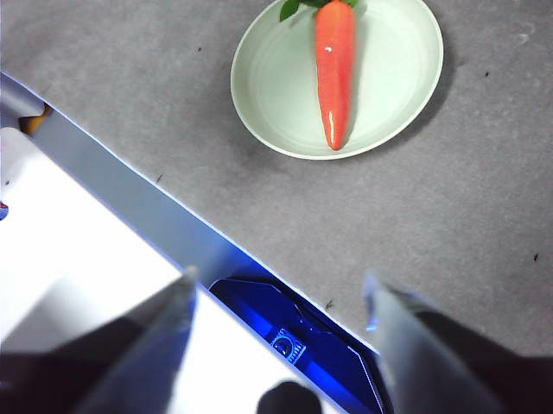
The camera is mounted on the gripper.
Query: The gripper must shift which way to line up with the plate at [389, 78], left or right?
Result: Looks like right.
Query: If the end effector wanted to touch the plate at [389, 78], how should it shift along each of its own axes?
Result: The gripper should go 10.0 cm to the right, 5.2 cm up and 27.1 cm forward.
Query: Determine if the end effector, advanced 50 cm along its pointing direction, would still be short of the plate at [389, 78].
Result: no
